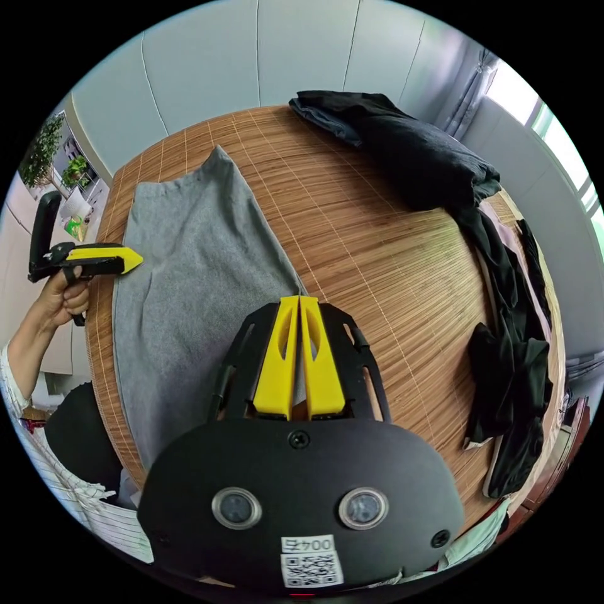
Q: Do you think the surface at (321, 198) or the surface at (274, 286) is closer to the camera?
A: Depth-wise, of the surface at (321, 198) and the surface at (274, 286), the nearer is the surface at (274, 286).
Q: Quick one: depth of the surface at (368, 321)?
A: The camera is separated from the surface at (368, 321) by 20.1 centimetres.
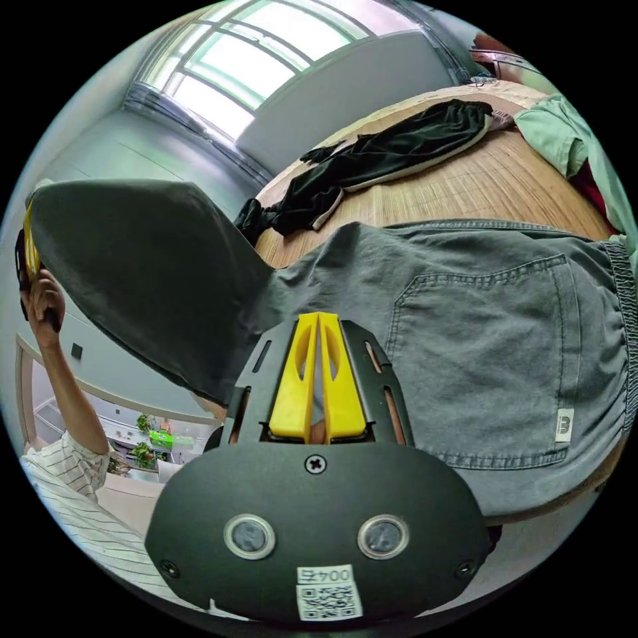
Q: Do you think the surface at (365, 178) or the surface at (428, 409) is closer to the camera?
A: Depth-wise, of the surface at (365, 178) and the surface at (428, 409), the nearer is the surface at (428, 409).
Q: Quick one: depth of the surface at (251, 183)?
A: The camera is separated from the surface at (251, 183) by 194.2 centimetres.
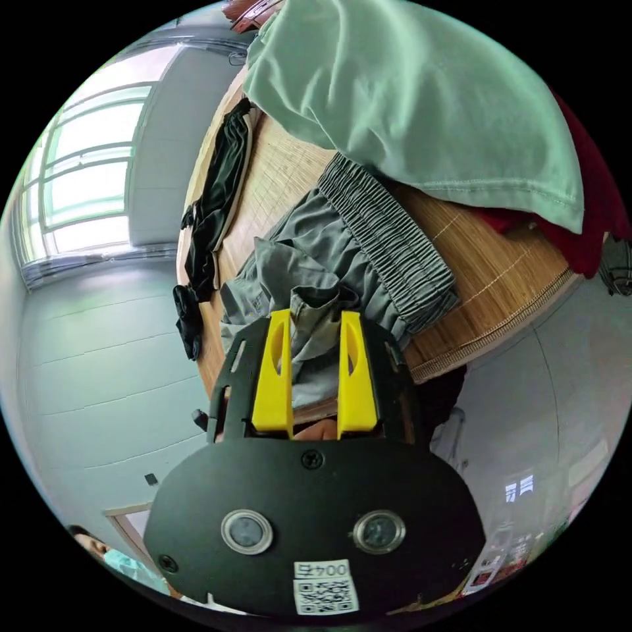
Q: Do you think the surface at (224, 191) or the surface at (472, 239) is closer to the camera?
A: Depth-wise, of the surface at (224, 191) and the surface at (472, 239), the nearer is the surface at (472, 239).
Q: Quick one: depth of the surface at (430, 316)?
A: The camera is separated from the surface at (430, 316) by 17.2 centimetres.
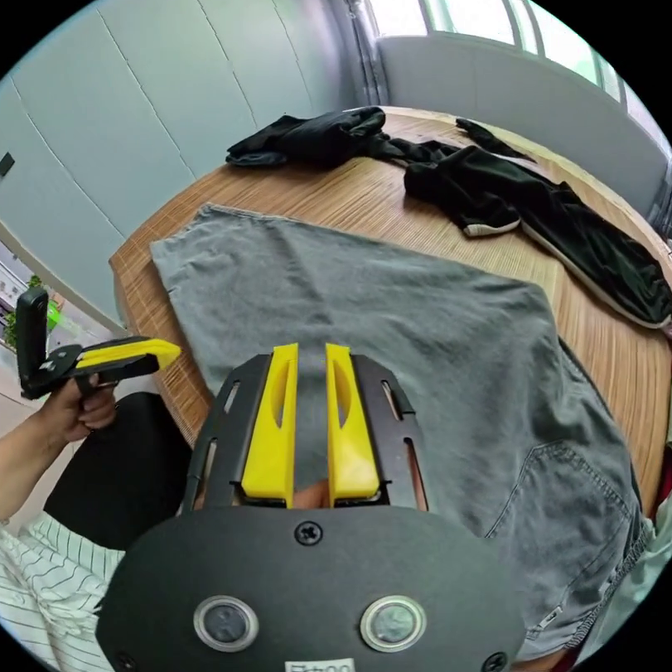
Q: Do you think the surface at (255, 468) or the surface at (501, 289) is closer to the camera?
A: Depth-wise, of the surface at (255, 468) and the surface at (501, 289), the nearer is the surface at (255, 468).
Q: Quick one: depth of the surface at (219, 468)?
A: The camera is separated from the surface at (219, 468) by 5.7 centimetres.
